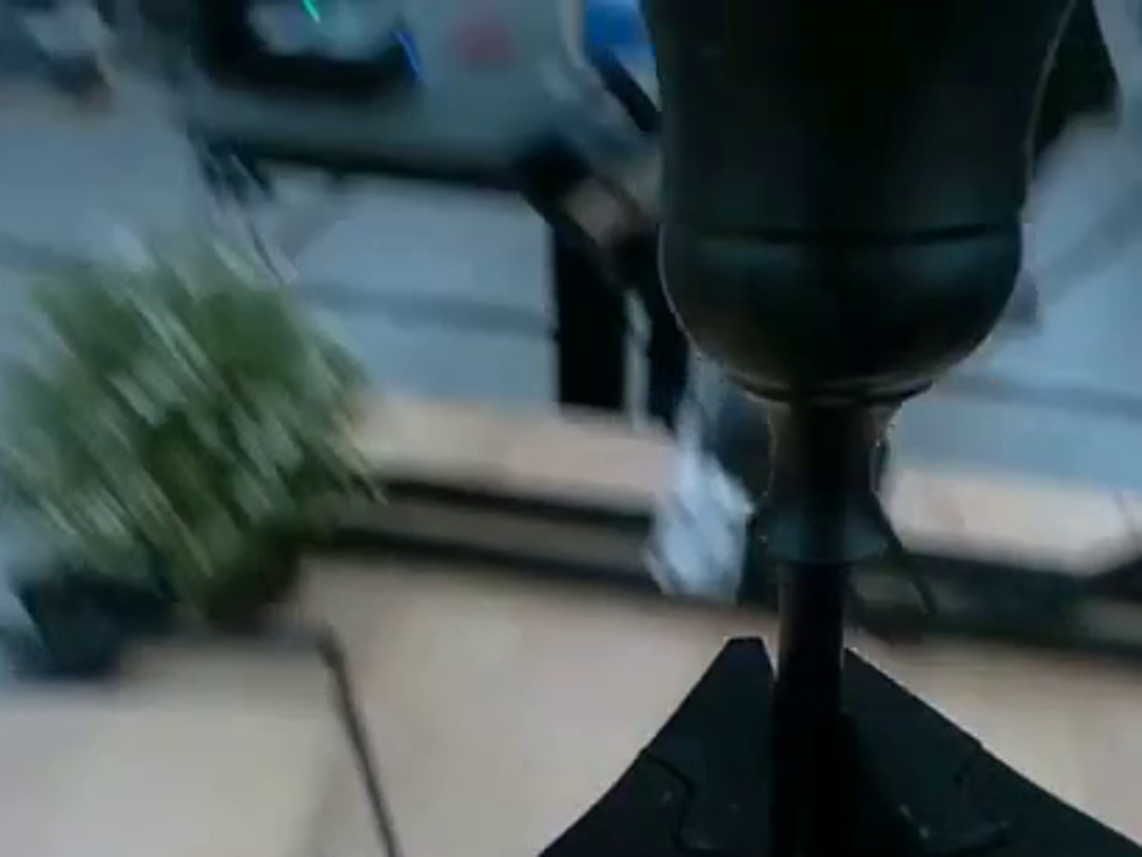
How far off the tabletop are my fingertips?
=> The tips are 33.3 centimeters up.
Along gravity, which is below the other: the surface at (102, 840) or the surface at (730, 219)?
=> The surface at (102, 840) is lower.
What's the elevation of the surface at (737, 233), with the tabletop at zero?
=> Its height is 38.7 centimeters.
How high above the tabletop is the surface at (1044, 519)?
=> It's 0.0 centimeters up.
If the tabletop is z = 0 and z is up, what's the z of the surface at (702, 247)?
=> Its height is 38.5 centimeters.
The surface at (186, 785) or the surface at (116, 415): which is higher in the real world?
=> It's the surface at (116, 415).
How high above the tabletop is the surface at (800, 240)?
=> Its height is 38.8 centimeters.
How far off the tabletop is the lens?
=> It's 42.0 centimeters up.
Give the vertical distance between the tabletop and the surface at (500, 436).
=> It's 0.0 centimeters up.
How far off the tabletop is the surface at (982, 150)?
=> It's 39.4 centimeters up.
